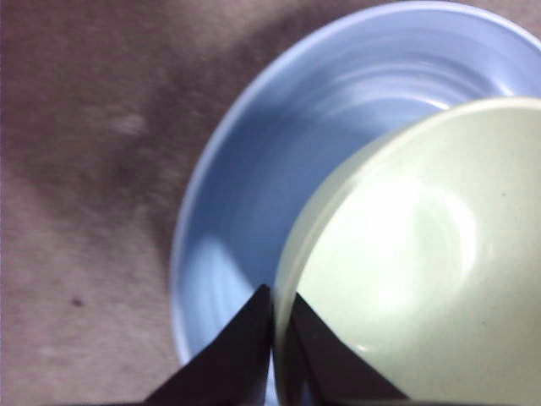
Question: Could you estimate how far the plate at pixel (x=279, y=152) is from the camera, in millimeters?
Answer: about 152 mm

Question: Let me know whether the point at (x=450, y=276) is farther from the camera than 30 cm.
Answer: nope

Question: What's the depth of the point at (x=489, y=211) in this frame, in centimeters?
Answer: about 16.2 cm

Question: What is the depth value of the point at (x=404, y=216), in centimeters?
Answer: about 16.6 cm

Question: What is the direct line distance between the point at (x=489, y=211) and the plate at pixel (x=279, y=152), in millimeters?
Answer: about 92 mm

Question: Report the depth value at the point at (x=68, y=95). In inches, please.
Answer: about 5.3 in

